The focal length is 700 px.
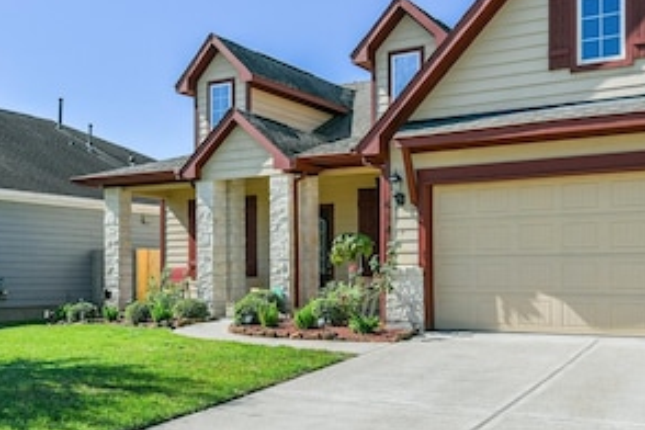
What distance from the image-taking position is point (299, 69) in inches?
757

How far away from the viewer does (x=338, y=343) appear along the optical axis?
11208mm

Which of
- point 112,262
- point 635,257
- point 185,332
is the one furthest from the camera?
point 112,262

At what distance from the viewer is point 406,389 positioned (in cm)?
762

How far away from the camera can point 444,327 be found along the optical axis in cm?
1173

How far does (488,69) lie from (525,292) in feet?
12.4

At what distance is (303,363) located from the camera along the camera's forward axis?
364 inches

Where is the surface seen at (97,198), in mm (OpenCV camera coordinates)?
(-6809, -457, 20993)

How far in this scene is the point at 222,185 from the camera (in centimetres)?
1558

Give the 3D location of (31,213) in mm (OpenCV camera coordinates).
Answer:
(-8098, 2, 19235)

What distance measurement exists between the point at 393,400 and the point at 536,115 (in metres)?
5.84

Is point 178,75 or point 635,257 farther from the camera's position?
point 178,75

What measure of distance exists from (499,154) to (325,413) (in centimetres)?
615

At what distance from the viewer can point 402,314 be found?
11855 mm

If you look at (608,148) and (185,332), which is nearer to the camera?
(608,148)

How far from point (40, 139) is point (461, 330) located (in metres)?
17.7

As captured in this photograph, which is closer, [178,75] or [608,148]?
[608,148]

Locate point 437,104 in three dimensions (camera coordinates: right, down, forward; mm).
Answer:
(1972, -1876, 12320)

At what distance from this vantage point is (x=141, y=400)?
23.2 ft

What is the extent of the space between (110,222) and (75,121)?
11874 mm

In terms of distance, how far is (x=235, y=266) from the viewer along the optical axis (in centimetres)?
1590

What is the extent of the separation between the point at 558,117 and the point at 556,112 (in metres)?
0.34

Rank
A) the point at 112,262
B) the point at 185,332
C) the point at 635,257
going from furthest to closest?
the point at 112,262 > the point at 185,332 > the point at 635,257
